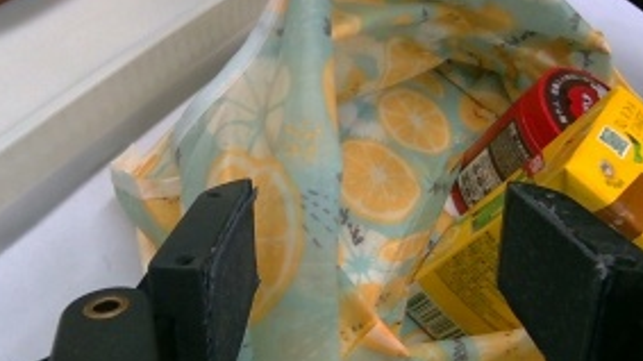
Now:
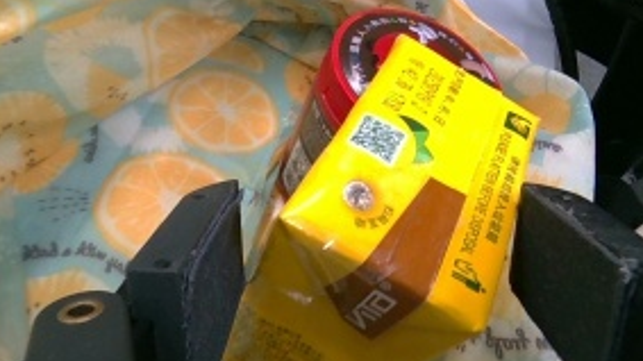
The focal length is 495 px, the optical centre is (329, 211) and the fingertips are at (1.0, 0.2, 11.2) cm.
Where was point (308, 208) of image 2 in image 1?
[578, 166]
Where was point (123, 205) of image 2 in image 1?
[346, 169]
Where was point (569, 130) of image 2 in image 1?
out of view
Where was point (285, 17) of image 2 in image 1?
[471, 60]
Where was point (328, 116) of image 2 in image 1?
[525, 135]
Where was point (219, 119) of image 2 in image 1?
[410, 125]
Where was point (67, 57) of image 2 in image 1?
[340, 56]
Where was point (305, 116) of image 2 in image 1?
[498, 133]
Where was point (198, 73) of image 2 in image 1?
[398, 89]
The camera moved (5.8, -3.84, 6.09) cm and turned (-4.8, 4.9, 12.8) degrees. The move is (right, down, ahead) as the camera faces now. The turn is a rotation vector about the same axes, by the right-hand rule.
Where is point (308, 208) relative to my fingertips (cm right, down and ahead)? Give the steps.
Match in image 1: (578, 166)
Lens distortion: small
Without the rotation = (578, 166) rotated by (4.8, -4.9, -12.8) degrees = (511, 78)
Disparity in x = 511 - 308 = 203 px
Pixels from centre = 511 - 329 = 182 px
Depth = (focal length · move right - pixels from centre · move ahead) / disparity = (495 · 5.8 - 182 · 6.09) / 203 = (2871 - 1108.38) / 203 = 1762.62 / 203 = 8.7 cm
Right of the camera = (x - centre x) · depth / focal length = (308 - 329) · 8.7 / 495 = -0.4 cm
Down from the camera = (y - centre y) · depth / focal length = (208 - 211) · 8.7 / 495 = -0.1 cm
Offset = (right, down, depth) - fingertips = (-0.4, -0.1, 8.7) - (1.0, 0.2, 11.2) = (-1.4, -0.3, -2.5) cm
Would the fingertips close on that exact spot? yes
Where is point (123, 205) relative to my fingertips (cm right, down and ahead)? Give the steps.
Match in image 1: (346, 169)
Lens distortion: small
Without the rotation = (346, 169) rotated by (4.8, -4.9, -12.8) degrees = (289, 129)
Disparity in x = 289 - 123 = 166 px
Pixels from centre = 289 - 329 = -40 px
Depth = (focal length · move right - pixels from centre · move ahead) / disparity = (495 · 5.8 - (-40) · 6.09) / 166 = (2871 - (-243.6)) / 166 = 3114.6 / 166 = 18.8 cm
Right of the camera = (x - centre x) · depth / focal length = (123 - 329) · 18.8 / 495 = -7.8 cm
Down from the camera = (y - centre y) · depth / focal length = (205 - 211) · 18.8 / 495 = -0.2 cm
Offset = (right, down, depth) - fingertips = (-7.8, -0.2, 18.8) - (1.0, 0.2, 11.2) = (-8.8, -0.4, 7.6) cm
Would the fingertips close on that exact spot? no
